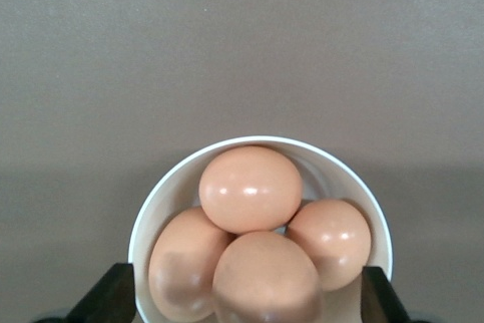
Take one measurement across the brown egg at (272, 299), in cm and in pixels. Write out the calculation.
Actual size ≈ 4.3 cm
Endpoints: (214, 299), (322, 299)
Size in the image = 322 - 214 = 108 px
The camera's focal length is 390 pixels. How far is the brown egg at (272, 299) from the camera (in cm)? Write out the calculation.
Distance from the camera = focal length × actual size / size in the image = 390 × 4.3 / 108 = 15.5 cm
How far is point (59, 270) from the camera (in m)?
0.217
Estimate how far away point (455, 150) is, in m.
0.218
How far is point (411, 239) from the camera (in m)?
0.222
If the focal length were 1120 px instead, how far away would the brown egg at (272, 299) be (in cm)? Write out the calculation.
Distance from the camera = focal length × actual size / size in the image = 1120 × 4.3 / 108 = 44.6 cm
